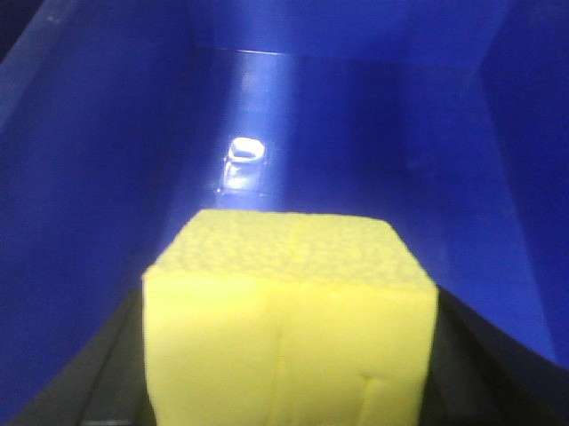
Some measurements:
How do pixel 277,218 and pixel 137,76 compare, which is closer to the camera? pixel 277,218
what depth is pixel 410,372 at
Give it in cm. 8.0 cm
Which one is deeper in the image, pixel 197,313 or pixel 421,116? pixel 421,116
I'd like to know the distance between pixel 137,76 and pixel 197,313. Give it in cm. 29.9 cm
